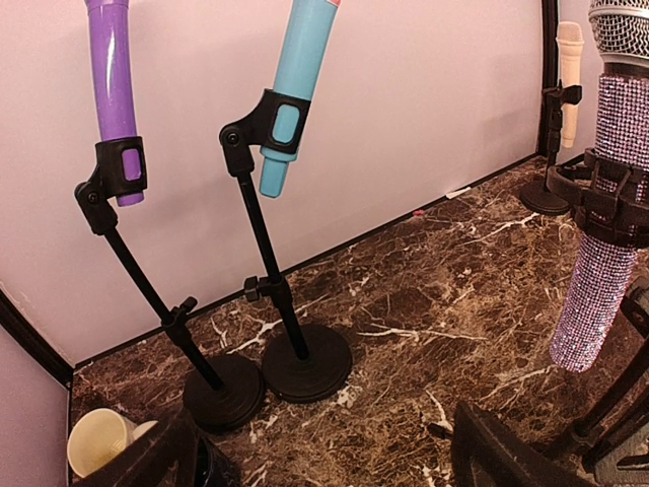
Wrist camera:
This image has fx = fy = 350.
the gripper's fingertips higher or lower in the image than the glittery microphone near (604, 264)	Lower.
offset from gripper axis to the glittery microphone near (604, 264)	0.16 metres right, then 0.02 metres up.
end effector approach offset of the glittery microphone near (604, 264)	0.07 metres.
